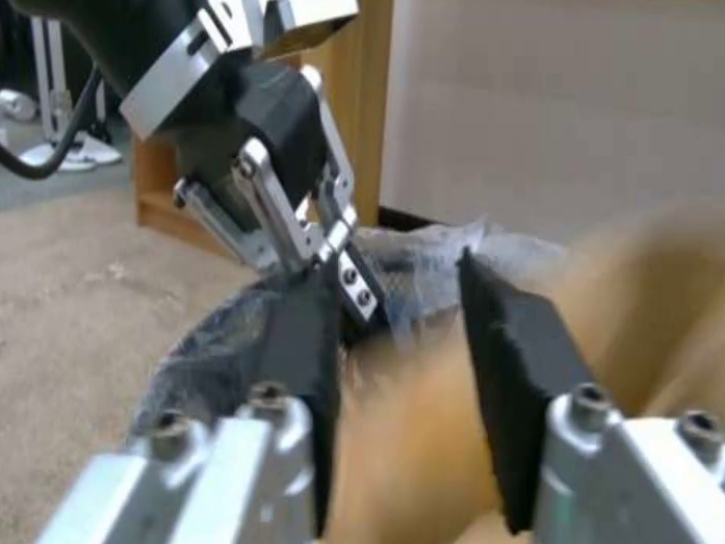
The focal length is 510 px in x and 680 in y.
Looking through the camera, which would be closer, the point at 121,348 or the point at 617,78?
the point at 121,348

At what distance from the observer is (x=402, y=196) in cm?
164.1

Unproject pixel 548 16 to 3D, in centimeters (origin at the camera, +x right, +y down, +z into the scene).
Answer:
(48.6, -50.0, 133.5)

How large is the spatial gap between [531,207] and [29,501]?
127.2 centimetres

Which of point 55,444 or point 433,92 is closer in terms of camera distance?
point 55,444

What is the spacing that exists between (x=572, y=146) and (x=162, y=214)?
44.65 inches

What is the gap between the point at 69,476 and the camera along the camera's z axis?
68.0cm

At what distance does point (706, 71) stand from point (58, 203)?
1.826m

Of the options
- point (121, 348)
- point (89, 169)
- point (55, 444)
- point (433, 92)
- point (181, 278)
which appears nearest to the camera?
point (55, 444)

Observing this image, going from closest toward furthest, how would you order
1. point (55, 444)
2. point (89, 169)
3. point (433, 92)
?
1. point (55, 444)
2. point (433, 92)
3. point (89, 169)

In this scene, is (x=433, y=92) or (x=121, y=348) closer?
(x=121, y=348)

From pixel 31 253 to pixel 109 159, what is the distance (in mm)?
795

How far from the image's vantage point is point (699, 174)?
1.241 metres

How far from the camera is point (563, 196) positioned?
1407mm

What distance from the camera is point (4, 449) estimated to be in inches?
27.92

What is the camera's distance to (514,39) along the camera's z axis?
138.7 cm

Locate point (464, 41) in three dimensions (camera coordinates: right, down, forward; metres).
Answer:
(0.288, -0.488, 1.447)

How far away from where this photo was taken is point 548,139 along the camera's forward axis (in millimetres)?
1397

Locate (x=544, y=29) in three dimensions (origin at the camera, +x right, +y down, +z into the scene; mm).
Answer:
(479, -477, 1347)

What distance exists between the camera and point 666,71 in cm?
123.6

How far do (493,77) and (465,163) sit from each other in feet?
0.647

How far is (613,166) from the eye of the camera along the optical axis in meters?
1.331

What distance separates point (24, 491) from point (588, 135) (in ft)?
4.399
